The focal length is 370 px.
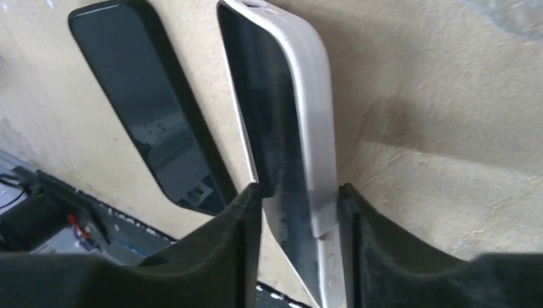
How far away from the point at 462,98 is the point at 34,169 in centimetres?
58.1

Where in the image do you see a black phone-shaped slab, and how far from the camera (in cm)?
[146,96], 22.7 cm

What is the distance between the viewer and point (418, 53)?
12.5 centimetres

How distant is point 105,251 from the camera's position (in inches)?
21.55

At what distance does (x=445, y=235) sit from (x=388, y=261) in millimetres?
116

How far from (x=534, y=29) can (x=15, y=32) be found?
35.8 centimetres

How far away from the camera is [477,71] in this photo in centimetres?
11.7

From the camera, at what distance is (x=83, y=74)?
0.935ft

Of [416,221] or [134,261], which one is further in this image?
[134,261]

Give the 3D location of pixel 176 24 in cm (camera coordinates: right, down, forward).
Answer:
(-4.8, -6.6, 19.2)

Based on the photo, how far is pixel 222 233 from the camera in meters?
0.093

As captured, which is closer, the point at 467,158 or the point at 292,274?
the point at 467,158

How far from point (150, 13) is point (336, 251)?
0.488 ft

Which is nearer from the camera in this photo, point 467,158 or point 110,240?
point 467,158

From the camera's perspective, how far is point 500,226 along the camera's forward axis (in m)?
0.146

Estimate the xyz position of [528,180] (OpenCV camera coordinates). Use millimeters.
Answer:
(95, 10, 128)

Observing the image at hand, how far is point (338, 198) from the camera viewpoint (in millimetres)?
145

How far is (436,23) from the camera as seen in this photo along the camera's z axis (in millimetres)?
116
